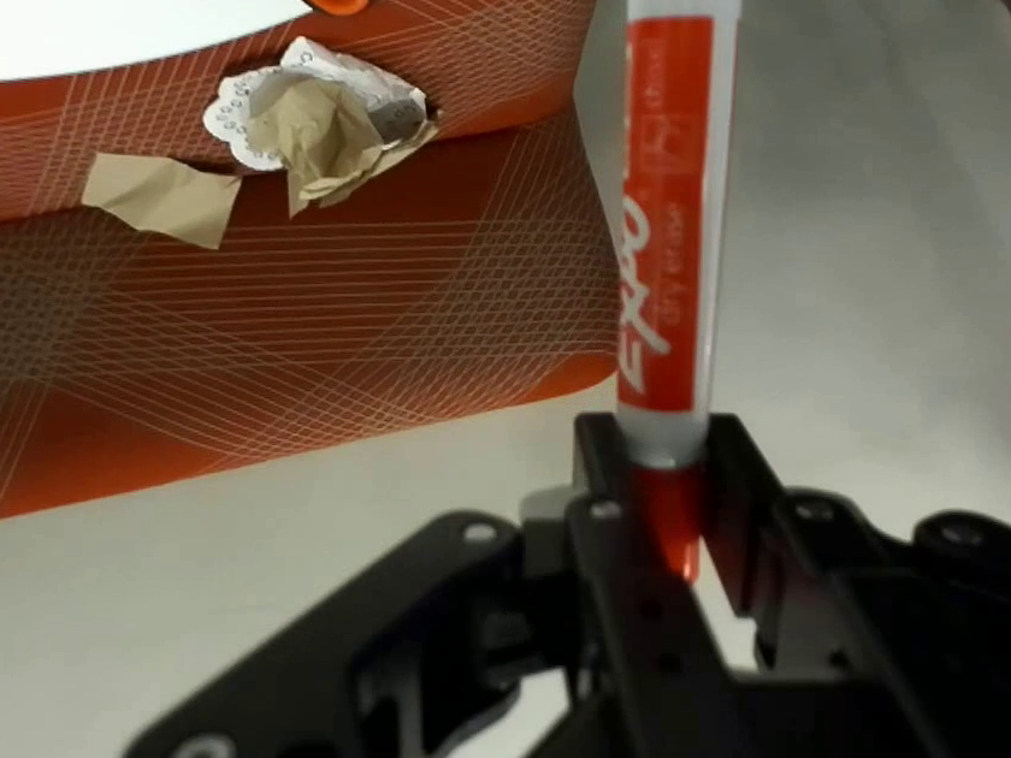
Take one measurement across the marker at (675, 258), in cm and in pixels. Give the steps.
Physical span ≈ 1.7 cm
Edge pixels: (620, 257), (717, 260)
Span in pixels = √((717 − 620)² + (260 − 257)²) = 97 px
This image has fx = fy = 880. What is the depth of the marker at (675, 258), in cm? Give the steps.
Depth = focal length × physical span / span in pixels = 880 × 1.7 / 97 = 15.4 cm
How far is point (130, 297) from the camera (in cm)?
109.6
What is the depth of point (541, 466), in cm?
123.2
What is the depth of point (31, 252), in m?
1.090
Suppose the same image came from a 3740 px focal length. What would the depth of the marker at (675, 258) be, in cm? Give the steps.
Depth = focal length × physical span / span in pixels = 3740 × 1.7 / 97 = 65.5 cm
